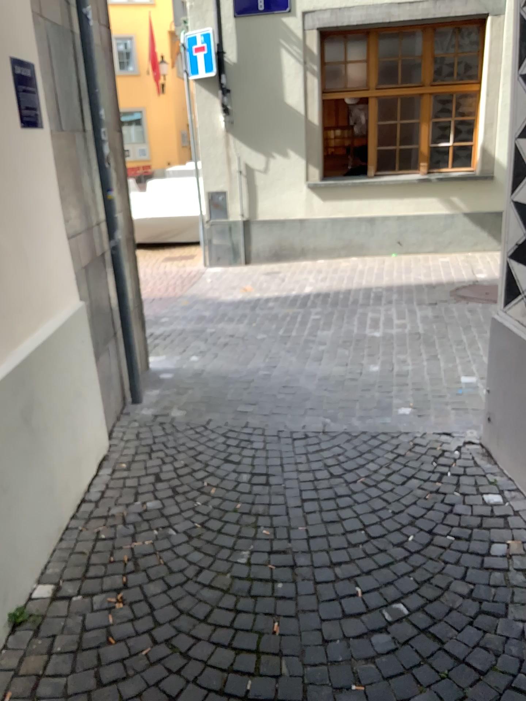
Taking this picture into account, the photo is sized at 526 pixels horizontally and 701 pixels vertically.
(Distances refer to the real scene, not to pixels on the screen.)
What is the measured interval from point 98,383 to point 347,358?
2.11 metres

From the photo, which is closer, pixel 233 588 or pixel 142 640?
pixel 142 640

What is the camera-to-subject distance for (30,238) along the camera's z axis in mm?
2514

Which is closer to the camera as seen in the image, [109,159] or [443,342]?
[109,159]

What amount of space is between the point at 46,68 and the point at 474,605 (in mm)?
2952

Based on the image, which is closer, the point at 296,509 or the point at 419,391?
the point at 296,509

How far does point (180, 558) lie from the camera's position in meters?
2.42

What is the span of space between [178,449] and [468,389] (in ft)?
6.59

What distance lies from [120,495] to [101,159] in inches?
77.2

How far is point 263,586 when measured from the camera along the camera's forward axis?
88.7 inches

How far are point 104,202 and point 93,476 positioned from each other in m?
1.66

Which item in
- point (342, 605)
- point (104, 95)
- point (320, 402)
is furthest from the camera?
point (320, 402)

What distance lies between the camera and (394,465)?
10.1ft

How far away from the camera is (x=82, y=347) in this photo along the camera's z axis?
3.07 m

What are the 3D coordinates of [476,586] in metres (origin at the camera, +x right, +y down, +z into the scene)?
(0.79, 0.90, 2.17)

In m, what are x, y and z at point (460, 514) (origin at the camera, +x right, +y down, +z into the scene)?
(0.88, 0.76, 2.62)

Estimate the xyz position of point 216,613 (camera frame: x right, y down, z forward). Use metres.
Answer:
(-0.16, 0.97, 2.12)

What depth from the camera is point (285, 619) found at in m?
2.09

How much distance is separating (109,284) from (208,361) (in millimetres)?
1310

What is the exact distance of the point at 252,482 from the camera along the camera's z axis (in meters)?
3.02

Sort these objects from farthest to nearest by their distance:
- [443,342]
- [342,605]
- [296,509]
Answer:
[443,342] → [296,509] → [342,605]

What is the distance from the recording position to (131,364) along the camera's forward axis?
4211 mm

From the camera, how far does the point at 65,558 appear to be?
2.41 metres
